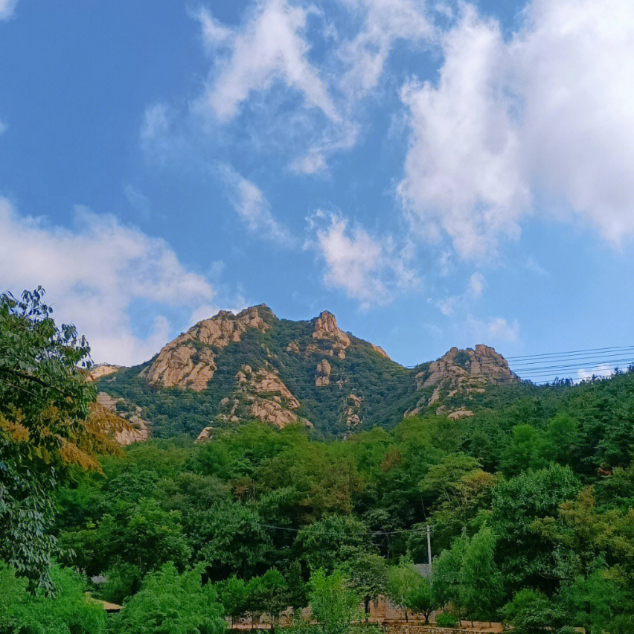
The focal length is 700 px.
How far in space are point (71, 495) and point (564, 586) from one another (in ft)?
99.2

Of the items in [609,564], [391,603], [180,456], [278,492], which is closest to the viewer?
[609,564]

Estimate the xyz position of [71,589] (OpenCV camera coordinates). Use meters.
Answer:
(-7.35, 8.17, 20.91)

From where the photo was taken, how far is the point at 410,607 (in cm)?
3449

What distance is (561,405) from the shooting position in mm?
52888

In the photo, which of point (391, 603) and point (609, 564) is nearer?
point (609, 564)

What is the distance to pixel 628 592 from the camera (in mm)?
22605

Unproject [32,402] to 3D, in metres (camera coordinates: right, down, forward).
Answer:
(-3.49, 1.06, 8.70)

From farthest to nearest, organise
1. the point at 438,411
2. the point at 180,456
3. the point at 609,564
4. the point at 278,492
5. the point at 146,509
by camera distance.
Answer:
1. the point at 438,411
2. the point at 180,456
3. the point at 278,492
4. the point at 146,509
5. the point at 609,564

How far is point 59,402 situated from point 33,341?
85cm

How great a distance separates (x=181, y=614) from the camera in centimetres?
2324

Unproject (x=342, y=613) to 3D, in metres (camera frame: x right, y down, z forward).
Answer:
(0.36, 4.19, 9.67)

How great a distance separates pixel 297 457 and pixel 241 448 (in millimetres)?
10515

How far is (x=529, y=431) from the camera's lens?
47527 mm

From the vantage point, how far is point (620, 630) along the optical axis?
70.8 feet

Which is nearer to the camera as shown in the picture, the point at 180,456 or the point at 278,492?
the point at 278,492

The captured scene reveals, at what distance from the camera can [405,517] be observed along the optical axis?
161ft

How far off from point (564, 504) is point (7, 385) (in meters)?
24.0

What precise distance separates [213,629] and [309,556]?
15058 millimetres

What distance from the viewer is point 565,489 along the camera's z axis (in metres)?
29.9

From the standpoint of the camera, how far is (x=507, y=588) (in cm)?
2868

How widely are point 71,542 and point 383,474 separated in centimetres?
2552

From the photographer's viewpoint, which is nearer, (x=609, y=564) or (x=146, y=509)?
(x=609, y=564)
